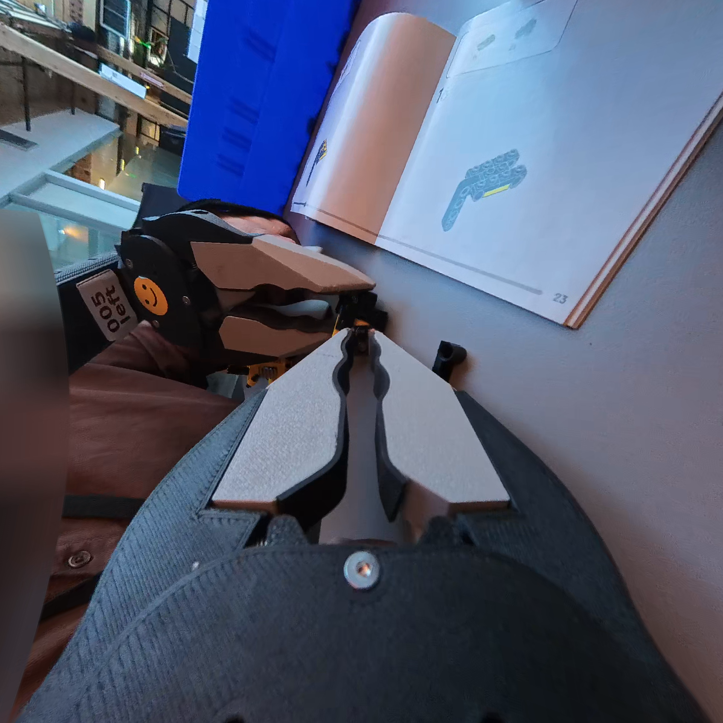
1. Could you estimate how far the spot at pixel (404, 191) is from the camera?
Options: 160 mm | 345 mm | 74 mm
160 mm
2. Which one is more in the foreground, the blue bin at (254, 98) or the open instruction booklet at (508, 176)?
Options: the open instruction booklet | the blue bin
the open instruction booklet
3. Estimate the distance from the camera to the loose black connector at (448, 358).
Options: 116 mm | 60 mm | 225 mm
116 mm
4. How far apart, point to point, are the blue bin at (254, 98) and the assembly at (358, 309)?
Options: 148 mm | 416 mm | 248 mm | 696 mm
248 mm
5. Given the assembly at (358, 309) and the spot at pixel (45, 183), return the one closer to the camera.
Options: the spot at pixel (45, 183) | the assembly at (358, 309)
the assembly at (358, 309)
